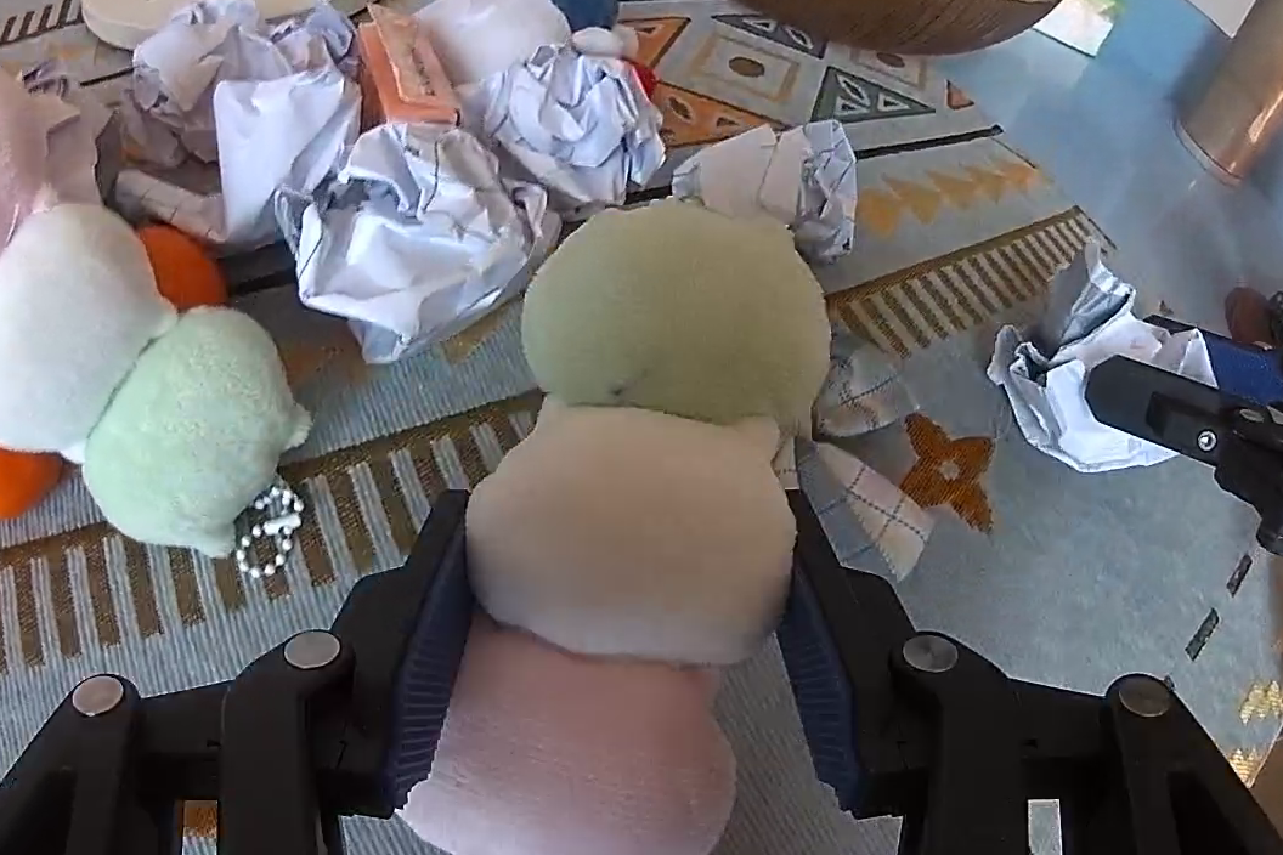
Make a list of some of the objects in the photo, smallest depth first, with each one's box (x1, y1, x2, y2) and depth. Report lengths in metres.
- crumpled white paper: [21, 61, 121, 203], 0.124 m
- orange fruit: [137, 223, 227, 312], 0.149 m
- crumpled white paper: [275, 123, 560, 363], 0.161 m
- crumpled white paper: [988, 240, 1215, 472], 0.176 m
- orange small box: [357, 5, 459, 126], 0.184 m
- crumpled white paper: [457, 46, 665, 213], 0.203 m
- crumpled white paper: [672, 120, 859, 264], 0.205 m

